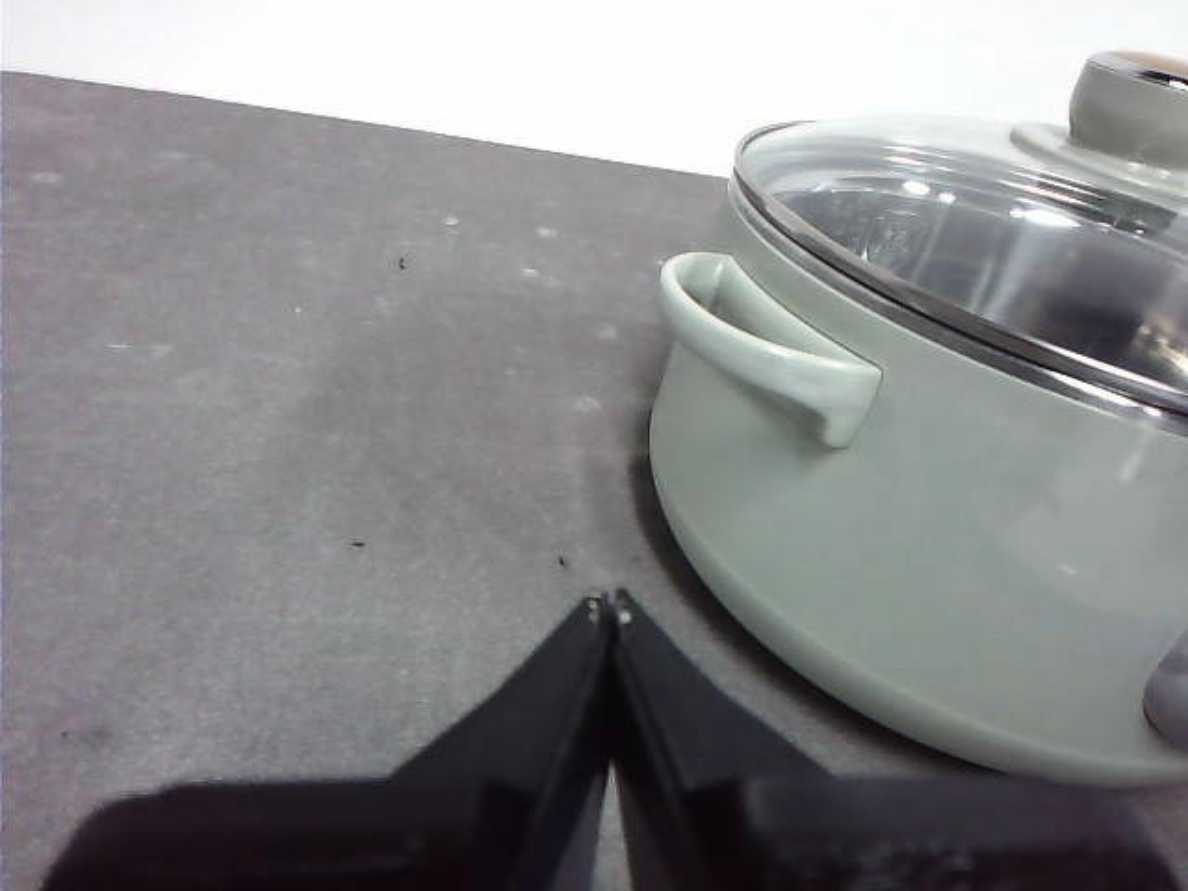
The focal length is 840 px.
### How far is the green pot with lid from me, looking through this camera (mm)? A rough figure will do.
211 mm

